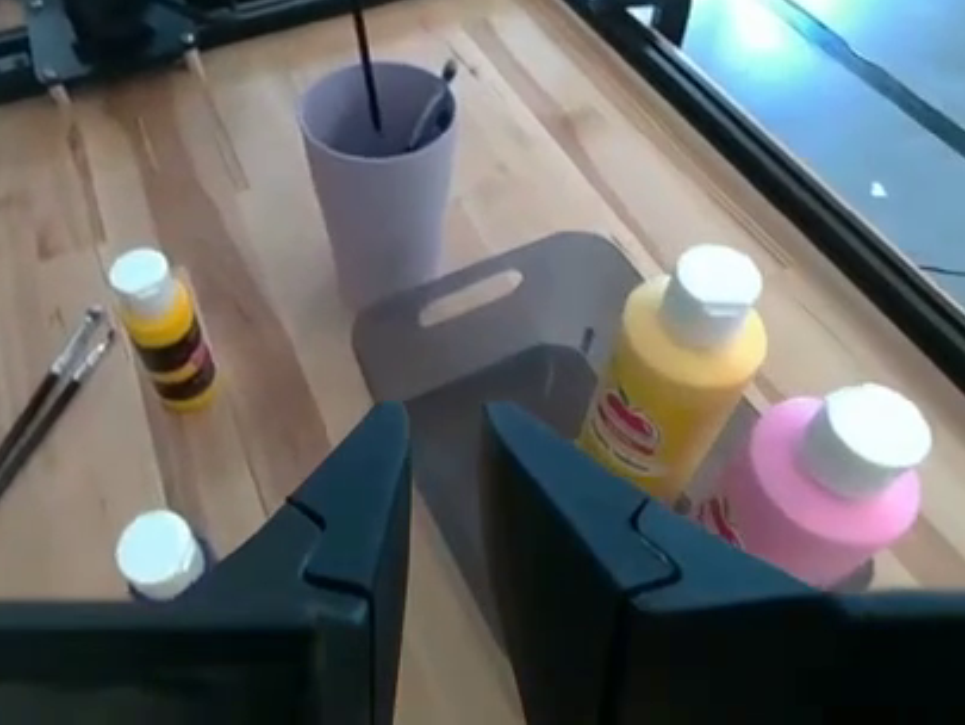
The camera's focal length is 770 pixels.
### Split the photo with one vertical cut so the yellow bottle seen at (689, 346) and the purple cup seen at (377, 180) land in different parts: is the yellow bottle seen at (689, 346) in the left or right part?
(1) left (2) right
2

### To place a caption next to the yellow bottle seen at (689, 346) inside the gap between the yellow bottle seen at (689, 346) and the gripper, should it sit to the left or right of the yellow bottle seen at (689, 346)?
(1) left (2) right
1

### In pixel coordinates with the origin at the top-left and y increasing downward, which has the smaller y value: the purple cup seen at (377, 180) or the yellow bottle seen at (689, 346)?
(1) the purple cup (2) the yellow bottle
1

